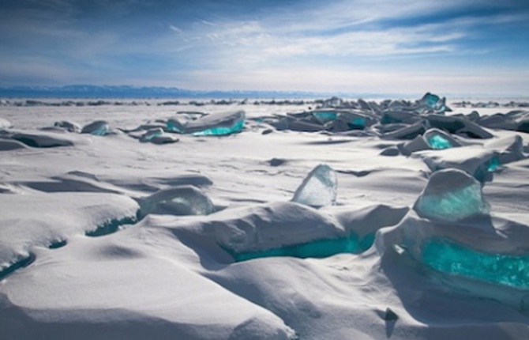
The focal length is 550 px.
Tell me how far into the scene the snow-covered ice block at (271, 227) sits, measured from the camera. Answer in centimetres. Approximately 401.8 centimetres.
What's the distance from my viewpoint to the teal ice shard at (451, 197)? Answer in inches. I'd say 149.8 inches.
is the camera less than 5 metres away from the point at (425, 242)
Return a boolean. True
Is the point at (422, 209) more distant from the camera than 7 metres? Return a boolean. False
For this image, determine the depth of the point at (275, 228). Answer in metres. It's 4.021 metres away.
